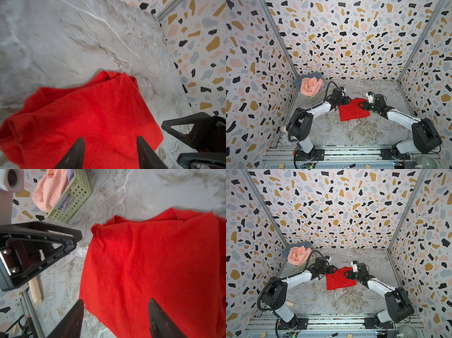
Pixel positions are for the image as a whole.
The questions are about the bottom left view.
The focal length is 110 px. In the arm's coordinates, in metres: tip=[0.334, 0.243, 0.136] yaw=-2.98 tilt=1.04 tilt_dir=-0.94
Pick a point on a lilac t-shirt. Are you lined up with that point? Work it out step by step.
Lilac t-shirt: pixel (69, 172)
Spot straight below the gripper: (157, 298)
Error right in the image ≈ -0.203 m
Error up in the image ≈ 0.365 m
Image right, in the arm's axes = (cos(yaw), sin(yaw)) = (cos(-2.98), sin(-2.98)) = (-0.987, -0.161)
Image up, in the arm's axes = (-sin(yaw), cos(yaw)) = (0.161, -0.987)
Move = error right · image right + error up · image up = -0.203 · (-0.987, -0.161) + 0.365 · (0.161, -0.987) = (0.259, -0.328) m
Goal = tip + move = (0.334, 0.243) + (0.259, -0.328) = (0.593, -0.085) m
Distance to move = √(0.259² + (-0.328)²) = 0.418 m
Lined up (within 0.02 m)? 0.418 ≥ 0.02, so no
